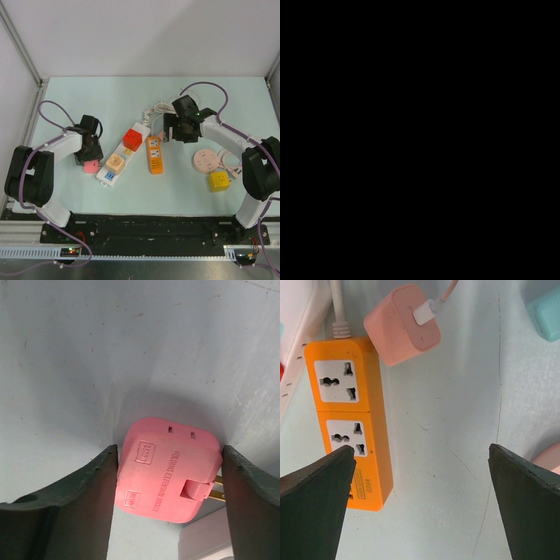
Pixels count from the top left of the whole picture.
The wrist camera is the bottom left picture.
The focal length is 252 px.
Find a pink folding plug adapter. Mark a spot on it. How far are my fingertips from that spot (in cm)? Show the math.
Where the fingertips would meet: pixel (172, 452), depth ≈ 14.9 cm
Pink folding plug adapter: pixel (168, 476), depth ≈ 13.8 cm
Ahead = object depth - fingertip depth = 13.8 - 14.9 = -1.1 cm
Right of the fingertips ≈ -0.2 cm
Down from the fingertips ≈ 1.2 cm
Distance = √(ahead² + right² + down²) = √((-1.1)² + (-0.2)² + 1.2²) = 1.6 cm
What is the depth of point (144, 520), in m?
0.188
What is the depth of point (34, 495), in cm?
8.0
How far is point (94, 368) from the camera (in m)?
0.129
